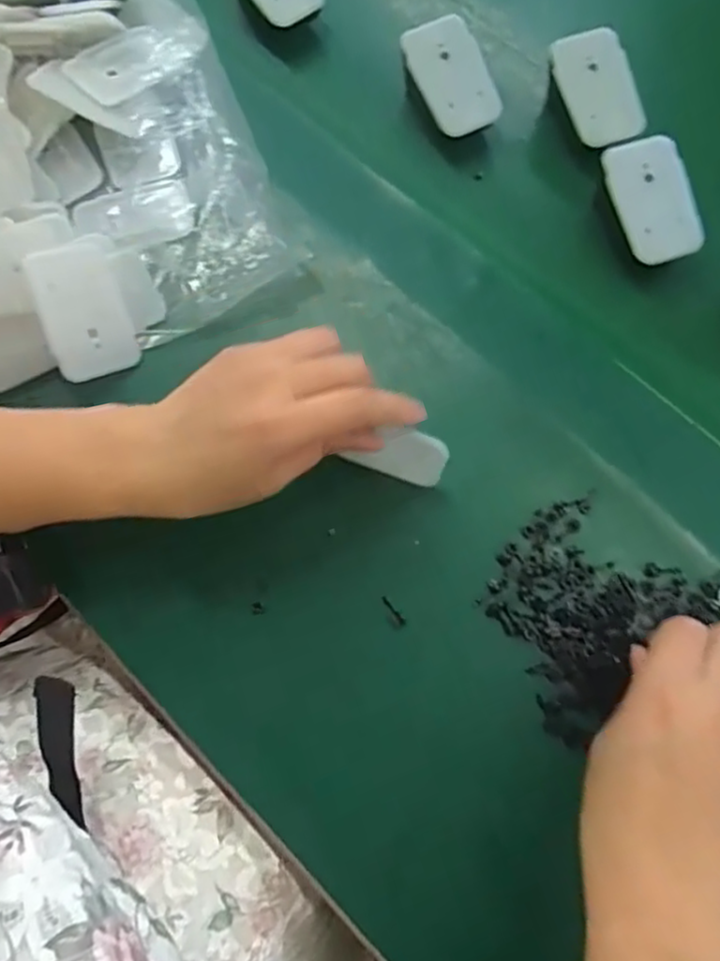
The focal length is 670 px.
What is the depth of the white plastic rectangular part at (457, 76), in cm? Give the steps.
Opposite edges: (428, 22), (475, 132)
Physical span ≈ 7.4 cm
Span in pixels = √((475 - 428)² + (132 - 22)²) = 120 px
Distance from the camera = focal length · physical span / span in pixels = 670 · 7.4 / 120 = 41.3 cm
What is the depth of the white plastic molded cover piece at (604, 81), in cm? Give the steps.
Opposite edges: (576, 33), (613, 144)
Physical span ≈ 7.2 cm
Span in pixels = √((613 - 576)² + (144 - 33)²) = 117 px
Distance from the camera = focal length · physical span / span in pixels = 670 · 7.2 / 117 = 41.2 cm
